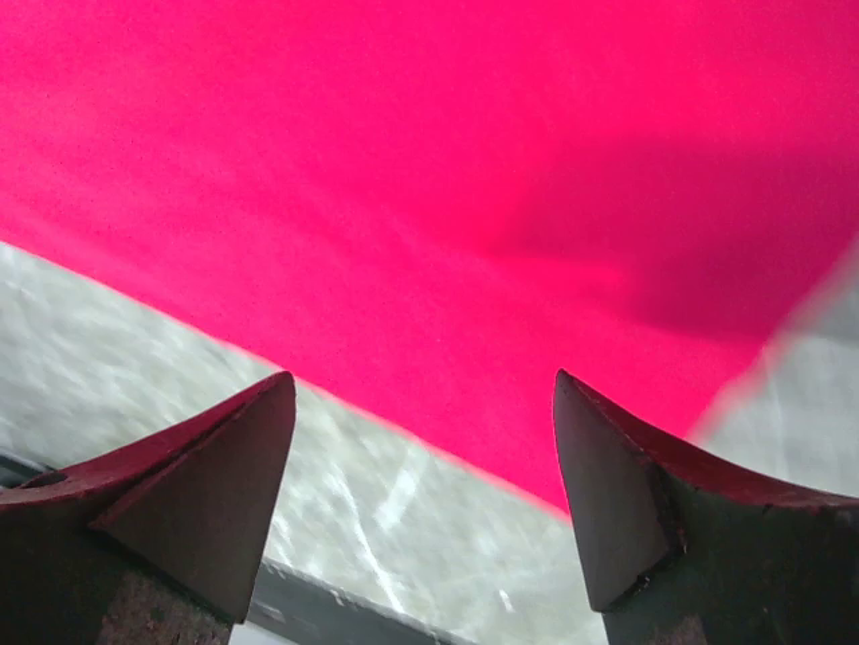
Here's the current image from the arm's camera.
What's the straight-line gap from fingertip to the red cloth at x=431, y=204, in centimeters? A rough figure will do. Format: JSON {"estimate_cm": 6}
